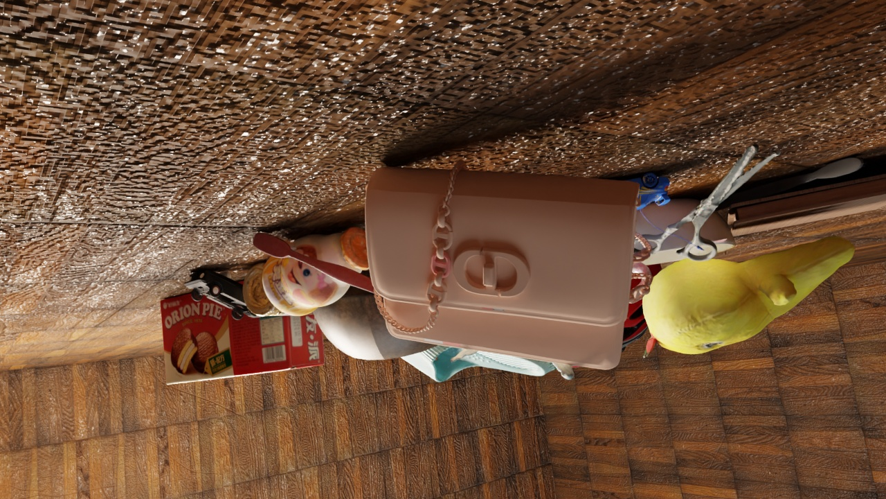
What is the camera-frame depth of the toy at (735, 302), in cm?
60.8
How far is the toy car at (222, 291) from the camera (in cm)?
68.6
